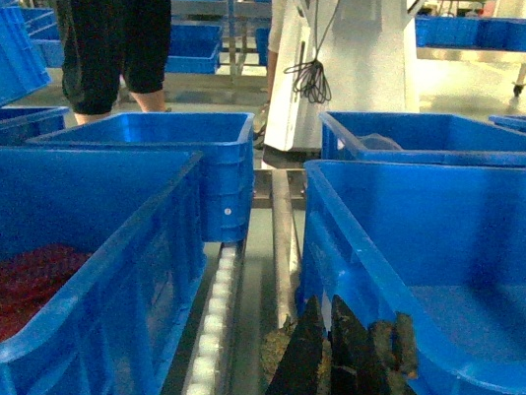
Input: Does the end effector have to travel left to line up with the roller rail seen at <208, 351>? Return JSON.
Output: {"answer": true}
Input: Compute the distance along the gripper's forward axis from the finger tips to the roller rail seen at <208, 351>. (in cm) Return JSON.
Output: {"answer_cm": 21.8}
